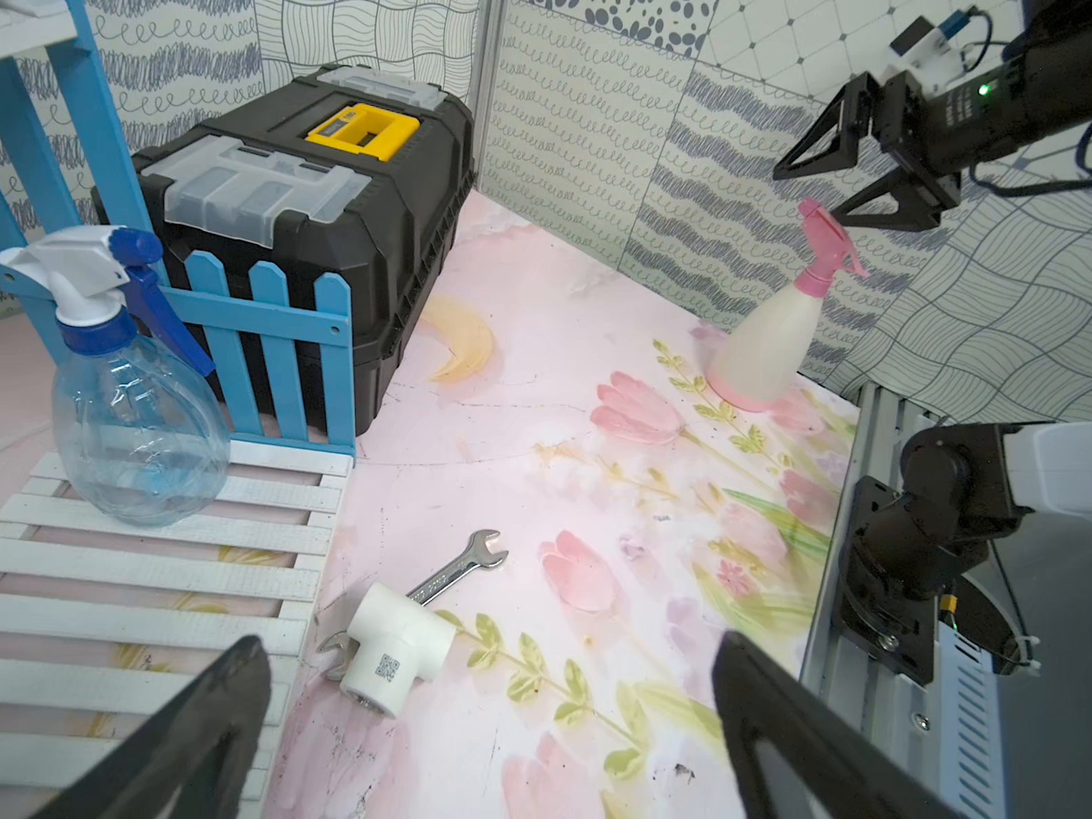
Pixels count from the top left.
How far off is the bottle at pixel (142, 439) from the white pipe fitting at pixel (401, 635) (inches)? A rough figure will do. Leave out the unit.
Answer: 7
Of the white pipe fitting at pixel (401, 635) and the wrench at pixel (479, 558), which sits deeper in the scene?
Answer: wrench
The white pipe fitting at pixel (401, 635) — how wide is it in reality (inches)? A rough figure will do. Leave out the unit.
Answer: 2
